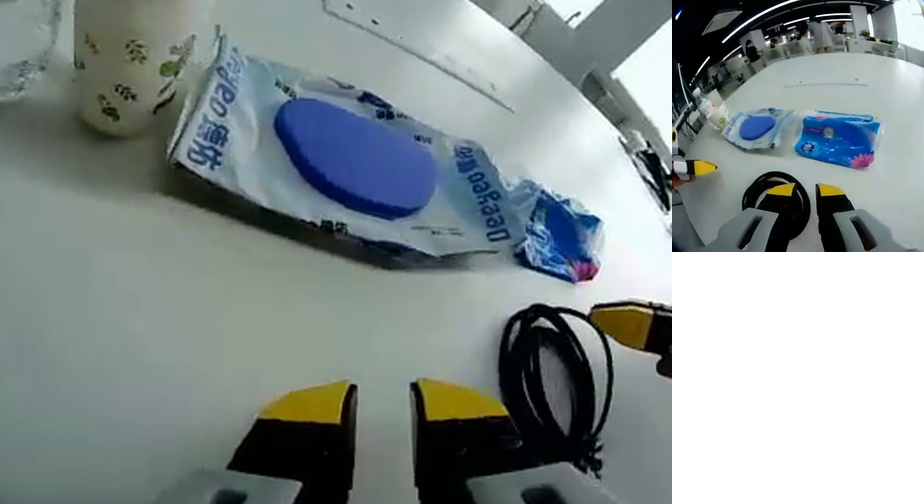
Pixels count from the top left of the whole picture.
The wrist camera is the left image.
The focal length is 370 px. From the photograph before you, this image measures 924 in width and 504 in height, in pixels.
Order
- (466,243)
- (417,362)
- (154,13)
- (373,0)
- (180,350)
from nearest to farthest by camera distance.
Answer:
(154,13) < (180,350) < (417,362) < (466,243) < (373,0)

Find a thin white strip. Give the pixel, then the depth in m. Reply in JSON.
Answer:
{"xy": [420, 45], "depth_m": 0.380}

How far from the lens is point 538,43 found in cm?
126.0

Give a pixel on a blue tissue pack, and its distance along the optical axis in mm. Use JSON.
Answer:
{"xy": [559, 237], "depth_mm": 295}

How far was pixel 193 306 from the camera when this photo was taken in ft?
0.439

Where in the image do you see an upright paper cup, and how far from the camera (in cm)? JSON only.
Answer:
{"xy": [145, 29], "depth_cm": 9.8}

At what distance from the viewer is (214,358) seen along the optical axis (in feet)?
0.421

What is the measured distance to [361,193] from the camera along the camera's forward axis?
0.614 feet

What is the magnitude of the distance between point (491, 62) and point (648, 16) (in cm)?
272.1

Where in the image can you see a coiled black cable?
(555, 382)

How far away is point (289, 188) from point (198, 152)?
47mm

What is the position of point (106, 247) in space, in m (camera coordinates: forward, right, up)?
(0.125, -0.090, 0.000)

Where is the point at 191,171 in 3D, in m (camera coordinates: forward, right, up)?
(0.142, -0.060, 0.031)

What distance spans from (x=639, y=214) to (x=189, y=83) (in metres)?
0.854

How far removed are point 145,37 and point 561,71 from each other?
1.824m

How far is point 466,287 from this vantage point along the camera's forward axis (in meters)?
0.212

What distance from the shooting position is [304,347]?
148 mm

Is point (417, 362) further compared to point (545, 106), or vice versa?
point (545, 106)

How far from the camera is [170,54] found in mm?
120

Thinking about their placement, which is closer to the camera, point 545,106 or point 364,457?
point 364,457

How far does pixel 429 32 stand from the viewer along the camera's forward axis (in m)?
0.423
